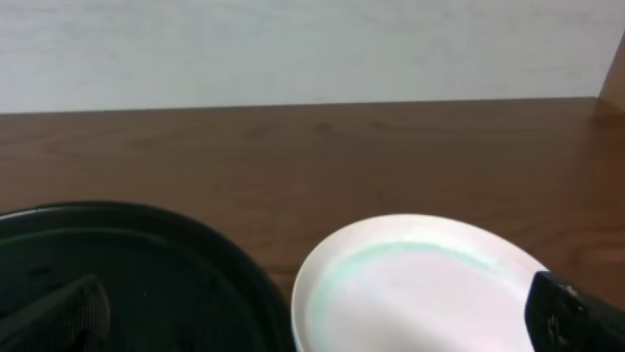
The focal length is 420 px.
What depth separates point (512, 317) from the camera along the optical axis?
0.995ft

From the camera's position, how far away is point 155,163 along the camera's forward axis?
1.558 ft

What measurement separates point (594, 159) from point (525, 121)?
4.34 inches

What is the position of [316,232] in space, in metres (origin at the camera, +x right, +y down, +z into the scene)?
(0.003, 0.051, 0.385)

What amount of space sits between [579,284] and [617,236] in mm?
90

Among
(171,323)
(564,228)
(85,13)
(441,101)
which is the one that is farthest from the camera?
(441,101)

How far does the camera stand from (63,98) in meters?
0.57

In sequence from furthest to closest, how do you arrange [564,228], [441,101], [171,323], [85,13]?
[441,101] → [85,13] → [564,228] → [171,323]

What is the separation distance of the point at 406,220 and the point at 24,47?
526 millimetres

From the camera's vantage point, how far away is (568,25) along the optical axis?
23.43 inches

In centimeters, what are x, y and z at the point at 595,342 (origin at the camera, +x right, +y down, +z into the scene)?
(4.9, 2.9, 7.5)

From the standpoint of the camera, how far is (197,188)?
43.8cm

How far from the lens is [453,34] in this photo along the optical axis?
584 millimetres

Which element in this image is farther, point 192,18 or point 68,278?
point 192,18

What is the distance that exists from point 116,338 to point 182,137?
294 mm

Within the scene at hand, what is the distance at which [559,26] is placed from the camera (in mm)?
595

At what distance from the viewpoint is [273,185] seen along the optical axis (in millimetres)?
446

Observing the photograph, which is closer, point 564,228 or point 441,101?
point 564,228

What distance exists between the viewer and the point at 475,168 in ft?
1.59

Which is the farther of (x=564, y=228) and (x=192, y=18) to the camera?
(x=192, y=18)

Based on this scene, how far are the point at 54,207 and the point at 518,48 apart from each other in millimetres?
616

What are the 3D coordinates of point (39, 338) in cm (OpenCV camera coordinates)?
(-4.7, 2.8, 7.4)

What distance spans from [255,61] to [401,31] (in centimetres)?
20.5
